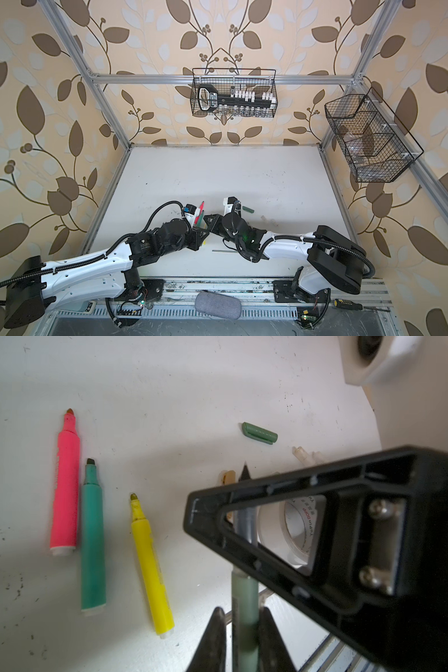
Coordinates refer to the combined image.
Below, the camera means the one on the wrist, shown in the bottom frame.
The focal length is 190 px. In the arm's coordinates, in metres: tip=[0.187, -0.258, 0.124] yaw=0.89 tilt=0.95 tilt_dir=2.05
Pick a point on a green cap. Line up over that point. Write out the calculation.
Green cap: at (259, 433)
Spot straight below the gripper: (183, 605)
Offset right in the image ≈ 0.082 m
Offset up in the image ≈ 0.210 m
Image right, in the arm's axes = (cos(yaw), sin(yaw)) = (cos(0.89), sin(0.89)) = (0.629, 0.777)
Image up, in the arm's axes = (-sin(yaw), cos(yaw)) = (-0.777, 0.629)
Move = offset right × image right + offset up × image up = 0.082 × (0.629, 0.777) + 0.210 × (-0.777, 0.629) = (-0.112, 0.196) m
New position = tip + move = (0.187, -0.258) + (-0.112, 0.196) = (0.075, -0.062) m
Length of the move = √((-0.112)² + 0.196²) = 0.226 m
Lined up before the move (within 0.02 m)? 0.226 ≥ 0.02, so no
